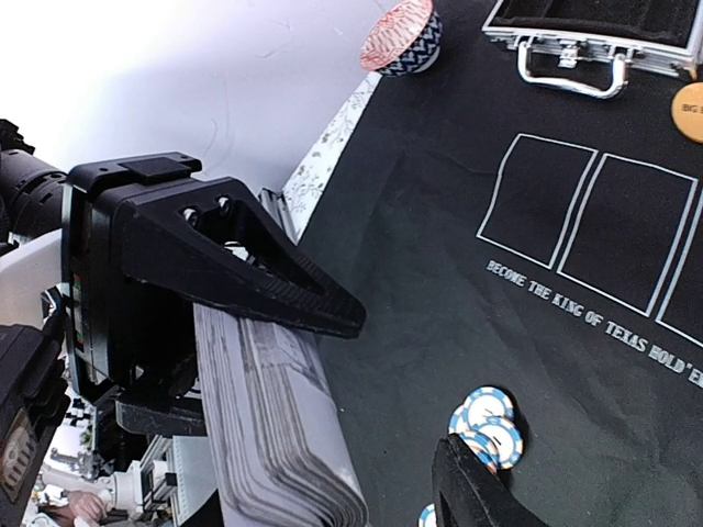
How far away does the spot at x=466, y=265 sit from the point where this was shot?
Roughly 28.7 cm

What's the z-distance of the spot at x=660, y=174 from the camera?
Roughly 18.1 cm

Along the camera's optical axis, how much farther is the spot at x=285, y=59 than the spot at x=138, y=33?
Roughly 10.5 cm

